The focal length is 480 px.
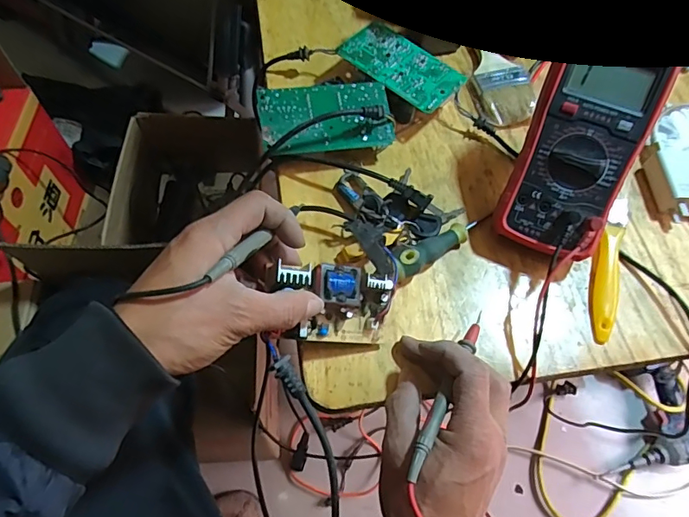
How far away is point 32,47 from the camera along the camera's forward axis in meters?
1.259

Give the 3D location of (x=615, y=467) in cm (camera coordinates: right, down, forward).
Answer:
(48.2, 37.1, 85.5)

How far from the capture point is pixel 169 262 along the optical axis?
0.281m

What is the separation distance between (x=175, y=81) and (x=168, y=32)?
0.433 ft

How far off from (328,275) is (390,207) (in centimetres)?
11.4

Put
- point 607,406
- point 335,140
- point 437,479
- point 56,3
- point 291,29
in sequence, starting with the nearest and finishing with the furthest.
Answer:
point 437,479
point 335,140
point 291,29
point 607,406
point 56,3

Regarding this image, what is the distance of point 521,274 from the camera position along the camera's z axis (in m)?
0.423

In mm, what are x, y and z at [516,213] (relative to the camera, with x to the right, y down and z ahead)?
(146, -39, 410)

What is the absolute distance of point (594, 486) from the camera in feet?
2.761

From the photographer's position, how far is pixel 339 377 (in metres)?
0.373

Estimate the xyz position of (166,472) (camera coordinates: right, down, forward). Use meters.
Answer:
(-0.145, 0.174, 0.391)

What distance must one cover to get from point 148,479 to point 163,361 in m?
0.175

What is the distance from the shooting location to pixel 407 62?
489mm

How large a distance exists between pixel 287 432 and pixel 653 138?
2.306 feet

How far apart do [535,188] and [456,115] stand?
5.68 inches

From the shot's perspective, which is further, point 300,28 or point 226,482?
point 226,482

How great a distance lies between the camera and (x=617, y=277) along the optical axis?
16.59 inches

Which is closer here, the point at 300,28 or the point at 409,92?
the point at 409,92

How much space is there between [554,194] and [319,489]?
0.641m

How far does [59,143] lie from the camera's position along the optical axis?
0.926 metres

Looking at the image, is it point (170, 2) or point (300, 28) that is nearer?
point (300, 28)

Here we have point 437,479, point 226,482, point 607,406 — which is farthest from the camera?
point 607,406

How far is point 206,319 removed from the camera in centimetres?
27.4
